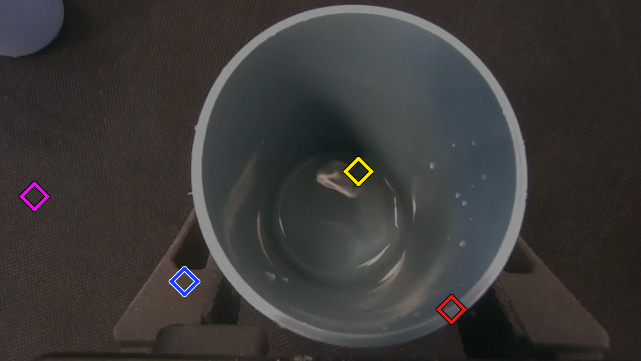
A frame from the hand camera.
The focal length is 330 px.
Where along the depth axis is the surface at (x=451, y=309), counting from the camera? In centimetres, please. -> The depth is 8.2 centimetres.
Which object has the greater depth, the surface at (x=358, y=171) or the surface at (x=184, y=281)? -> The surface at (x=358, y=171) lies farther out.
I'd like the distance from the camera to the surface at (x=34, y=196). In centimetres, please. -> The surface at (x=34, y=196) sits about 17.4 centimetres away.
